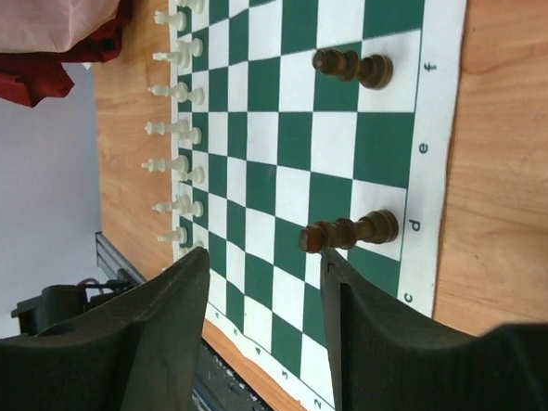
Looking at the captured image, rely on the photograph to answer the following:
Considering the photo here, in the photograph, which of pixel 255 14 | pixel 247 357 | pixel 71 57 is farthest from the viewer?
pixel 71 57

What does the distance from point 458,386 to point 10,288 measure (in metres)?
0.92

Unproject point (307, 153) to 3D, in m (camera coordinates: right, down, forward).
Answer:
(0.021, -0.033, 0.253)

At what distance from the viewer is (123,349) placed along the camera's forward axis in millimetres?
68

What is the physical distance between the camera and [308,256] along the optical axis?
262 millimetres

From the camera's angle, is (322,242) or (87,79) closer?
(322,242)

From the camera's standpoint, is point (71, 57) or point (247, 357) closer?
point (247, 357)

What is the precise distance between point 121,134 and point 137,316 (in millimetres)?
594

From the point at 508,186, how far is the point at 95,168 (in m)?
0.80

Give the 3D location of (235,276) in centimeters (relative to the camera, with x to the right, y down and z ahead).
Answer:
(-3.4, 6.2, 34.7)

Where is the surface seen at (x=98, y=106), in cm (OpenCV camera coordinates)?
(-32.2, -18.2, 73.4)

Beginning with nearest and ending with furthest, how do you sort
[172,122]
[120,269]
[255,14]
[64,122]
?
[255,14], [172,122], [120,269], [64,122]

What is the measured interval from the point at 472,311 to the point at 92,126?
790 mm

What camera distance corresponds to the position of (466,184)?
0.556ft

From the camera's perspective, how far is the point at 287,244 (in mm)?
280

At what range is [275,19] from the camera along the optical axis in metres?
0.27

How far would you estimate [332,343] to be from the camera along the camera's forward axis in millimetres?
116

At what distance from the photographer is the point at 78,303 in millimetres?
536

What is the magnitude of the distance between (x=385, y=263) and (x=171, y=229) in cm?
32.1

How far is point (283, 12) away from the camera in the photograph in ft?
0.86

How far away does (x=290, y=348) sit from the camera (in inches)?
11.29

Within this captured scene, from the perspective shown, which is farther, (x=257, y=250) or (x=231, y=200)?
(x=231, y=200)

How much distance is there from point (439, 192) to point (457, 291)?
0.04 m
